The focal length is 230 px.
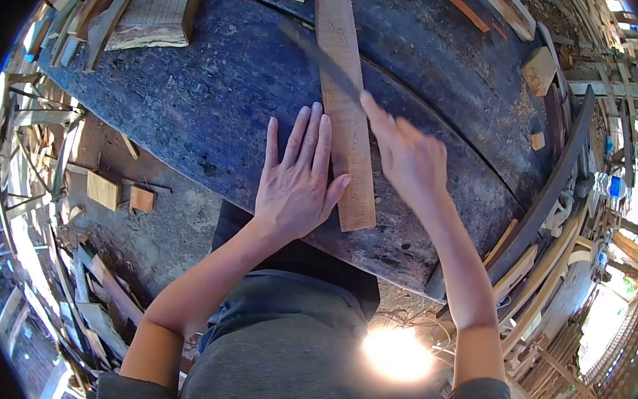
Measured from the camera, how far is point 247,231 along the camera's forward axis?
0.276 metres

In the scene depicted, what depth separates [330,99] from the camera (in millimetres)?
271

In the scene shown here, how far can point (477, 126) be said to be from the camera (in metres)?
0.314

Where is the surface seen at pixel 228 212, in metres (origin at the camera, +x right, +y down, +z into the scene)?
(-0.185, 0.025, 0.449)

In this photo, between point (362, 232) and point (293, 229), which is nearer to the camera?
point (293, 229)

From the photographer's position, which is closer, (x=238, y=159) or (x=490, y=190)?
(x=238, y=159)

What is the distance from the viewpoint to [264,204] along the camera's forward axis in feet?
0.923

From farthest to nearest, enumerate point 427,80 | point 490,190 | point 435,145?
point 490,190, point 427,80, point 435,145

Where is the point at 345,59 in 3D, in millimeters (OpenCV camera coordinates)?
(32, -181, 259)

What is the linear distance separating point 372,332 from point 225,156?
140.3 cm

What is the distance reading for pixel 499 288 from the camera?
0.355 metres

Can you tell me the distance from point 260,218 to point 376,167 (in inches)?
6.66

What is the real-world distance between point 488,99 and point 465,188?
6.83 inches

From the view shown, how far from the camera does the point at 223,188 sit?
0.968ft

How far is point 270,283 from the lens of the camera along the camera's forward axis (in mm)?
336

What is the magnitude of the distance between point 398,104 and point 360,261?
241 mm

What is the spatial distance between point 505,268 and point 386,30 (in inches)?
19.62

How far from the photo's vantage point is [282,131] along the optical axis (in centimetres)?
28.6

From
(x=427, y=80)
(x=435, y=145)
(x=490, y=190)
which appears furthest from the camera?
(x=490, y=190)

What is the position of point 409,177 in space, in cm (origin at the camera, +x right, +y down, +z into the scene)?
(10.4, -2.5, 25.3)

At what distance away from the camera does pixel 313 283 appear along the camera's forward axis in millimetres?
350

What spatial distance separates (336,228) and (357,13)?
0.320 meters

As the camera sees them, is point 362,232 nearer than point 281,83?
No
